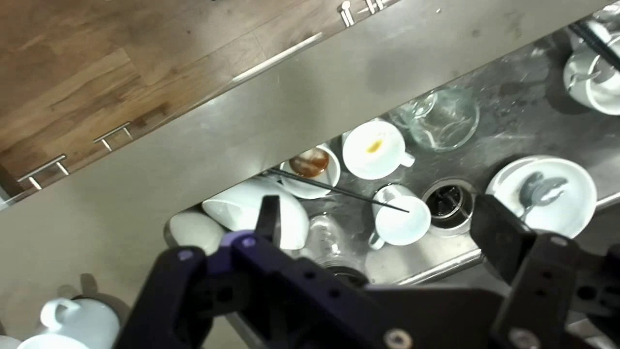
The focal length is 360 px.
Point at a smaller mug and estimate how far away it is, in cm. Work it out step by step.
Location: (401, 227)
Edge pixels: (374, 215), (431, 221)
Span in the image = √((431 − 374)² + (221 − 215)²) = 57 px
Physical span ≈ 9.4 cm
Depth = focal length × physical span / span in the image = 360 × 9.4 / 57 = 59.4 cm
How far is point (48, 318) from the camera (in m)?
0.38
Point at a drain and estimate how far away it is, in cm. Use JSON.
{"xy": [448, 195], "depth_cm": 64.7}
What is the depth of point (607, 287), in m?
0.10
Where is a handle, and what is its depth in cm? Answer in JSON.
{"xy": [50, 323], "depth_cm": 38.4}
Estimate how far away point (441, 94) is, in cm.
55.2
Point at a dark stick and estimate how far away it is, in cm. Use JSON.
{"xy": [296, 177], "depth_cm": 51.7}
